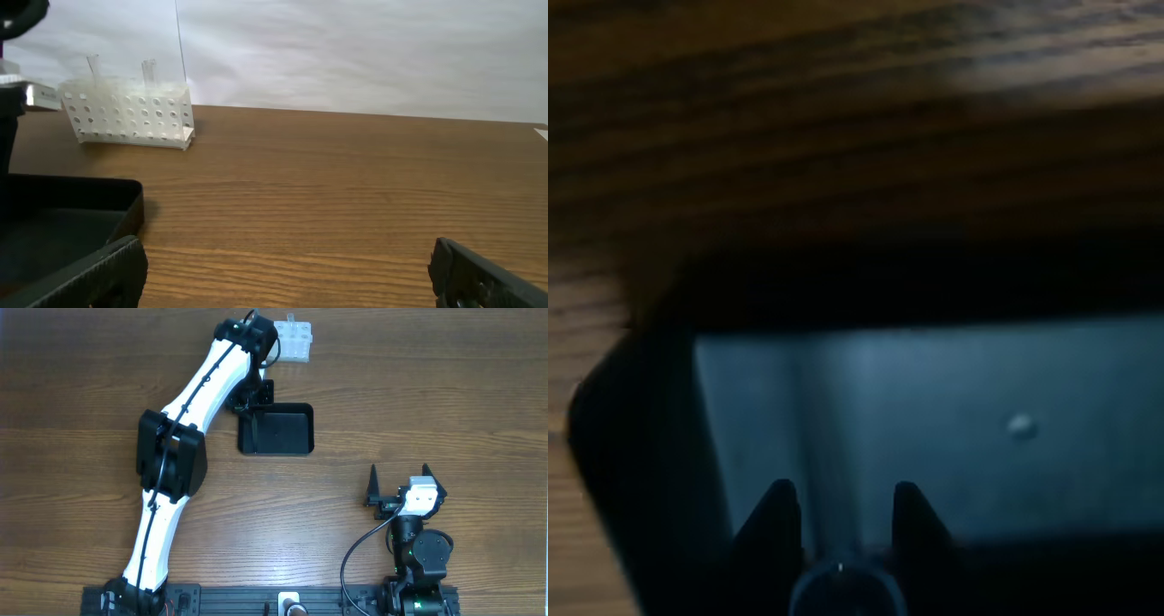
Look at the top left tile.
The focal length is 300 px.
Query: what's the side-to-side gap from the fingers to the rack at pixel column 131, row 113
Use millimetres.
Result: Left 244 mm.
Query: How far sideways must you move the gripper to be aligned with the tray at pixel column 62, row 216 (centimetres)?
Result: Left 26.1 cm.
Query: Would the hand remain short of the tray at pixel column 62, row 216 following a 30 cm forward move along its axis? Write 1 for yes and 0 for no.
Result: 0
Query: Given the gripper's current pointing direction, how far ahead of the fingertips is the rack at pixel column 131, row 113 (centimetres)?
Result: 35.3 cm.
